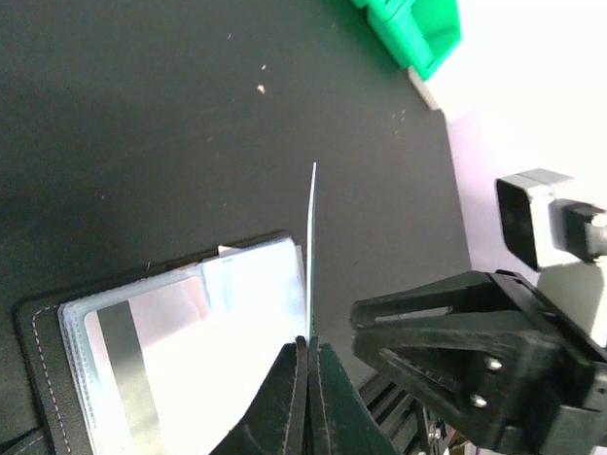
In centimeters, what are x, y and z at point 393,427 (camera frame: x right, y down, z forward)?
(7.8, 17.4, 32.8)

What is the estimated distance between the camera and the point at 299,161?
27.4 centimetres

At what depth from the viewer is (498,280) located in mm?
209

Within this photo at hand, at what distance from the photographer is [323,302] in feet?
0.892

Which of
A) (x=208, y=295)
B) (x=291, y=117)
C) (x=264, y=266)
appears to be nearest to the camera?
(x=208, y=295)

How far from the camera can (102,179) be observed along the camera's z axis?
157mm

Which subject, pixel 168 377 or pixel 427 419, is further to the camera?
pixel 427 419

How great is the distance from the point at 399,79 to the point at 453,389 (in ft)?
1.302

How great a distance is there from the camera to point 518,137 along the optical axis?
650 millimetres

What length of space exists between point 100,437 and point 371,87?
1.238 ft

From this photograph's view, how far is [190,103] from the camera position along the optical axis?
0.201m

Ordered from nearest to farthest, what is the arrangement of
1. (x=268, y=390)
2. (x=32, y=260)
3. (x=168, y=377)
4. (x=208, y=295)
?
(x=268, y=390) < (x=32, y=260) < (x=168, y=377) < (x=208, y=295)

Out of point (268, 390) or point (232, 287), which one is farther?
point (232, 287)

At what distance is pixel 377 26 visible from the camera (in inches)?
16.79

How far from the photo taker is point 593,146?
594 millimetres

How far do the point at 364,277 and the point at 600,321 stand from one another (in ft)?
0.581

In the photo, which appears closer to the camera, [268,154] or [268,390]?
[268,390]

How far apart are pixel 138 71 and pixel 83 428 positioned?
0.497ft

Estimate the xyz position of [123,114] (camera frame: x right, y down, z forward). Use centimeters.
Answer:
(-8.0, -5.0, 16.9)

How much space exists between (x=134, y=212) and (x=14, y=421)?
3.32 inches

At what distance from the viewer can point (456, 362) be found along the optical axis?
0.667ft

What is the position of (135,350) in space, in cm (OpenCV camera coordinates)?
(-6.7, 4.9, 15.2)

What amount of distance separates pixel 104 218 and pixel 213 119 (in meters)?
0.087
